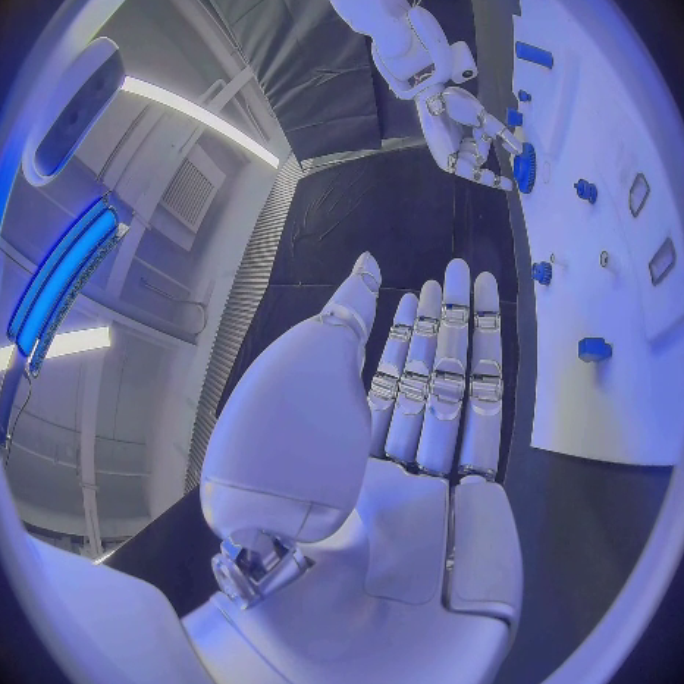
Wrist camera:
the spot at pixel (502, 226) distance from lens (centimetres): 61
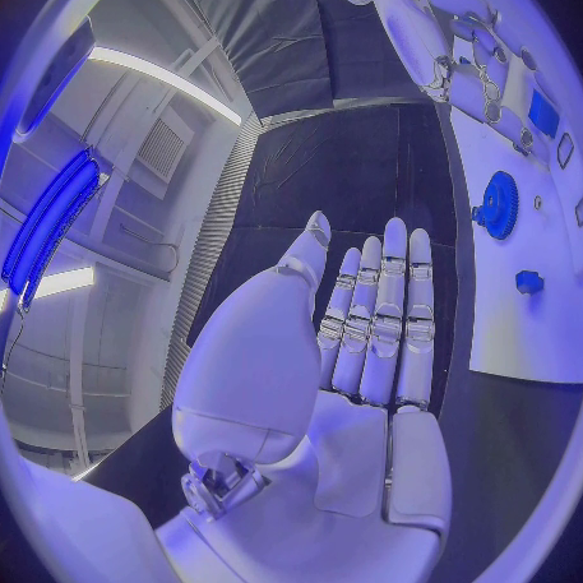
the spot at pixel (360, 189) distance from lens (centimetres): 75
